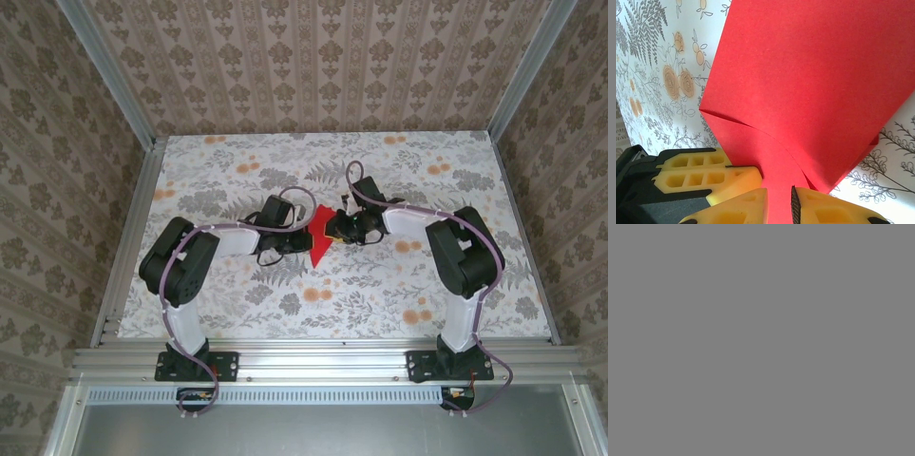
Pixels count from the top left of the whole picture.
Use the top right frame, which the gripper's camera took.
In my own camera frame, to point at the folded paper near (817,86) I have to go up.
The lateral correction needed for the folded paper near (817,86) is to the right.
Ignoring sideways offset, the folded paper near (817,86) is ahead of the fingertips along the tool axis by 2 cm.
